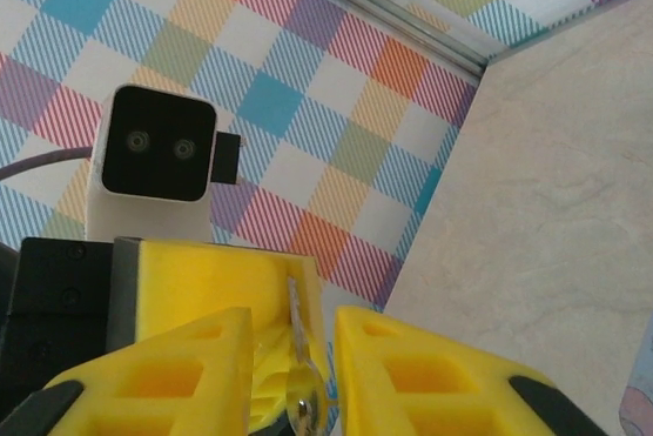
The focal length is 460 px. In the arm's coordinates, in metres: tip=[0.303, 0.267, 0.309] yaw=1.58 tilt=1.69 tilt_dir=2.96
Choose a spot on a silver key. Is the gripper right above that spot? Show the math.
Silver key: at (300, 342)
Where the gripper would land: (291, 329)
Error right in the picture ≈ -0.003 m
Error up in the picture ≈ 0.003 m
Picture right, in the arm's axes = (cos(yaw), sin(yaw)) = (cos(1.58), sin(1.58)) = (-0.009, 1.000)
Picture up, in the arm's axes = (-sin(yaw), cos(yaw)) = (-1.000, -0.009)
Move = error right * picture right + error up * picture up = -0.003 * (-0.009, 1.000) + 0.003 * (-1.000, -0.009) = (-0.003, -0.003) m
New position = tip + move = (0.303, 0.267) + (-0.003, -0.003) = (0.300, 0.264) m
Distance to move = sqrt((-0.003)^2 + (-0.003)^2) = 0.004 m
Lined up (within 0.02 m)? 0.004 < 0.02, so yes
